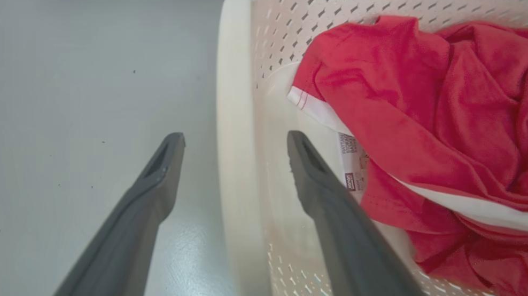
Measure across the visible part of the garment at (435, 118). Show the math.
Actual span ≈ 18.7 cm
Edge pixels: (435, 33), (435, 275)
Span in pixels = 275 − 33 = 242 px
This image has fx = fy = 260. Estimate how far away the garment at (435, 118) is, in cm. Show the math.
Distance = focal length × actual span ÷ span in pixels = 260 × 18.7 ÷ 242 = 20.1 cm
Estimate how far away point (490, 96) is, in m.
0.183
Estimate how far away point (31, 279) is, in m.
0.225
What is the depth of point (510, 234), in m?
0.159
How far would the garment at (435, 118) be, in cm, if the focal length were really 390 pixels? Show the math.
Distance = focal length × actual span ÷ span in pixels = 390 × 18.7 ÷ 242 = 30.1 cm
